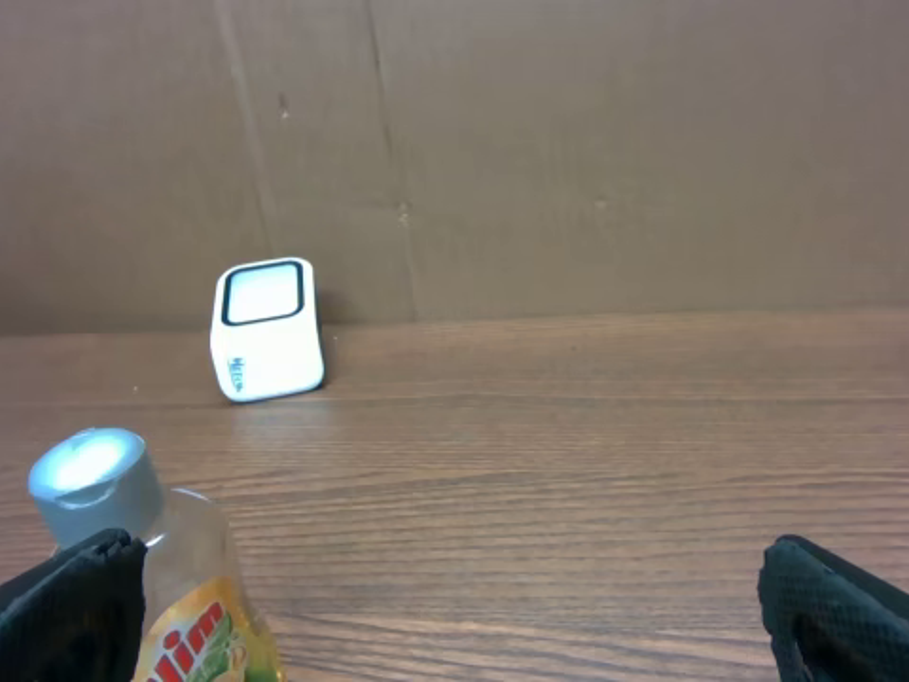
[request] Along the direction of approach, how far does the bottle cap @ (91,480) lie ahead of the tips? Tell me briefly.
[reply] Estimated 7.4 cm.
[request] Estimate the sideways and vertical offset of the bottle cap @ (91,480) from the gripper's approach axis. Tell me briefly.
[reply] It's 11.2 cm to the left and 4.2 cm down.
